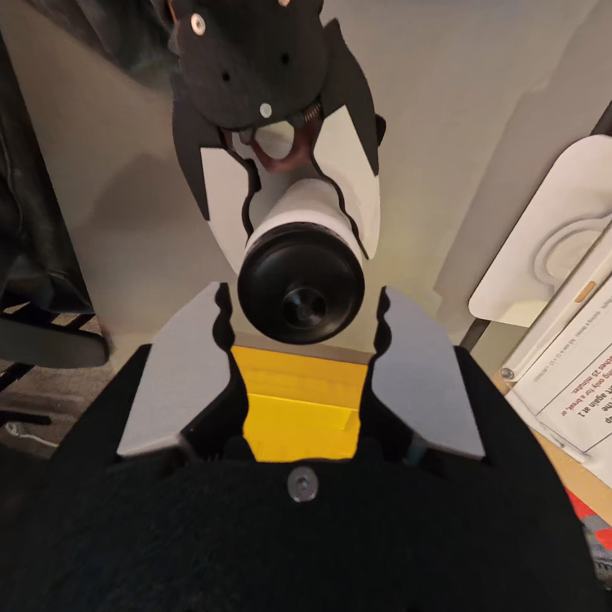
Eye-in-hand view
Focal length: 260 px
point (309, 349) z distance from camera: 42.6 cm
point (401, 433)–point (309, 349) distance: 36.5 cm
point (367, 195) distance from lens: 15.8 cm
measured depth of point (128, 290): 37.9 cm
